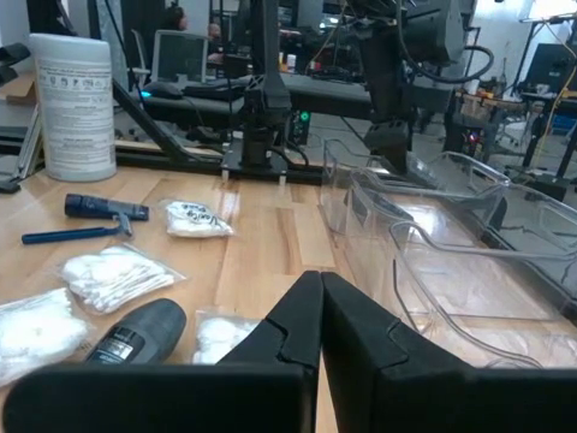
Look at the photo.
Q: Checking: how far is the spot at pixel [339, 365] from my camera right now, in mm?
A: Around 80 millimeters.
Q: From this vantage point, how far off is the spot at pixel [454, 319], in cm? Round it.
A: About 40 centimeters.
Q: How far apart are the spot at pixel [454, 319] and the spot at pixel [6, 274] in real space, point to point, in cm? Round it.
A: 45 centimeters or so.
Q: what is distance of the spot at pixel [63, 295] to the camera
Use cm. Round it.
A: 33 centimeters from the camera.
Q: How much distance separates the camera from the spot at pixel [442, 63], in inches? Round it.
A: I'd say 19 inches.
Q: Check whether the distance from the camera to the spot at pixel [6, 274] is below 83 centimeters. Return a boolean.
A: True
